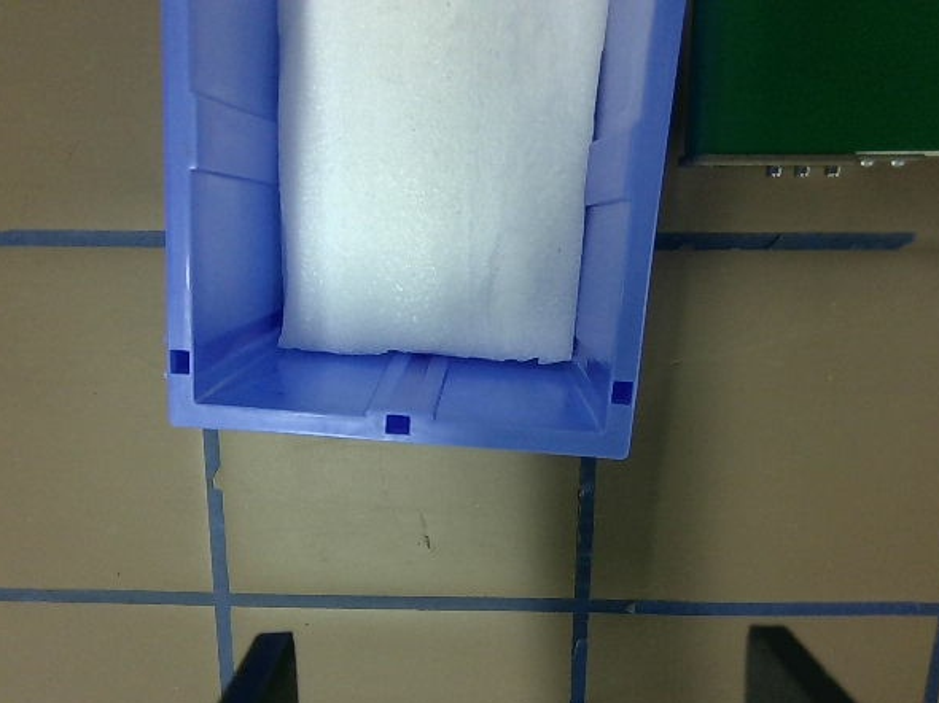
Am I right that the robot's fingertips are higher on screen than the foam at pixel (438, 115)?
no
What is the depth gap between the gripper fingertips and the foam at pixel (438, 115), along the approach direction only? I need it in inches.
9.5 inches
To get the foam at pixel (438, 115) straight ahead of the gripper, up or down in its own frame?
up
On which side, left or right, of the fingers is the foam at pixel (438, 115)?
left
